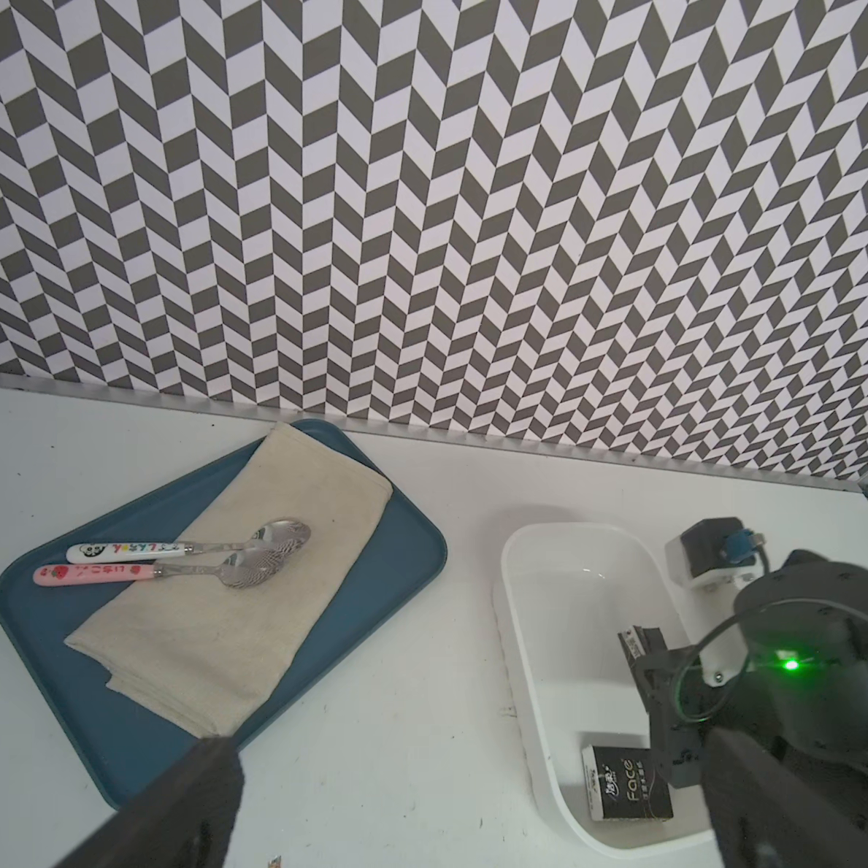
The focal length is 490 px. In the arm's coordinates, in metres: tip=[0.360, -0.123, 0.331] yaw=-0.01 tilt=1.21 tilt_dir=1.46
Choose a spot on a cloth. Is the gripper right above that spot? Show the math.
Cloth: pixel (236, 621)
Where the gripper would land: (309, 865)
Gap right in the picture: about -0.082 m
Gap up in the picture: about 0.147 m
Picture right, in the arm's axes = (cos(yaw), sin(yaw)) = (cos(-0.01), sin(-0.01)) = (1.000, -0.010)
Picture up, in the arm's axes = (-sin(yaw), cos(yaw)) = (0.010, 1.000)
Move = gap right * picture right + gap up * picture up = -0.082 * (1.000, -0.010) + 0.147 * (0.010, 1.000) = (-0.081, 0.148) m
Goal = tip + move = (0.360, -0.123) + (-0.081, 0.148) = (0.279, 0.025) m
Distance to move = sqrt((-0.081)^2 + 0.148^2) = 0.169 m
Lined up (within 0.02 m)? 0.169 >= 0.02, so no
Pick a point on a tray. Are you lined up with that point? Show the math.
Tray: pixel (403, 564)
Where the gripper would land: (309, 865)
Gap right in the picture: about 0.057 m
Gap up in the picture: about 0.220 m
Picture right, in the arm's axes = (cos(yaw), sin(yaw)) = (cos(-0.01), sin(-0.01)) = (1.000, -0.010)
Picture up, in the arm's axes = (-sin(yaw), cos(yaw)) = (0.010, 1.000)
Move = gap right * picture right + gap up * picture up = 0.057 * (1.000, -0.010) + 0.220 * (0.010, 1.000) = (0.059, 0.219) m
Goal = tip + move = (0.360, -0.123) + (0.059, 0.219) = (0.419, 0.096) m
Distance to move = sqrt(0.059^2 + 0.219^2) = 0.227 m
Lined up (within 0.02 m)? 0.227 >= 0.02, so no
